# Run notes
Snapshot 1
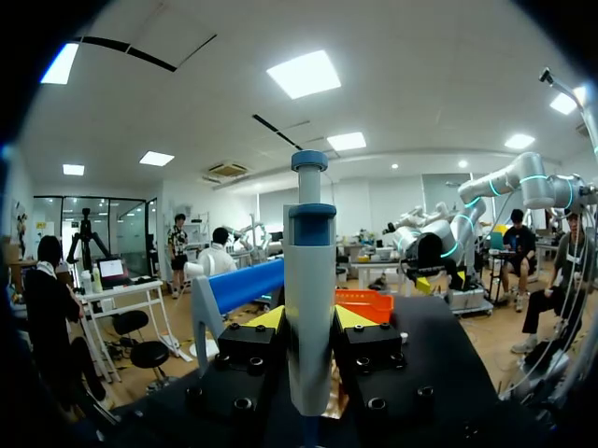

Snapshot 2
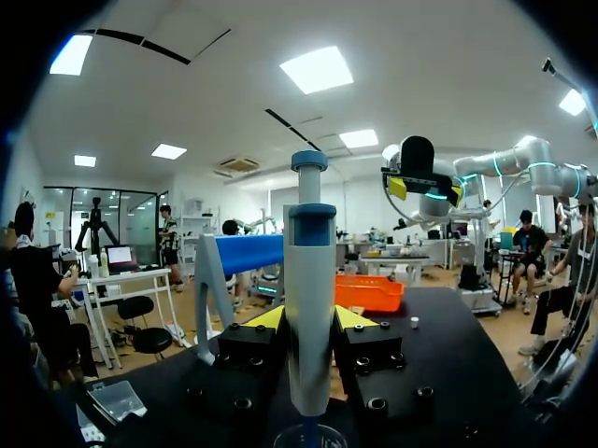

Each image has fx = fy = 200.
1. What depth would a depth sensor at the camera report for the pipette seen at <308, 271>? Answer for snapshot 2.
Somewhere near 0.09 metres.
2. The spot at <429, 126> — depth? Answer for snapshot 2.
About 2.41 metres.
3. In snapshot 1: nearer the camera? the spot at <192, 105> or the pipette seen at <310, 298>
It looks like the pipette seen at <310, 298> is nearer.
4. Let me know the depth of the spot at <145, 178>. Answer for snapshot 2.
3.83 metres or so.
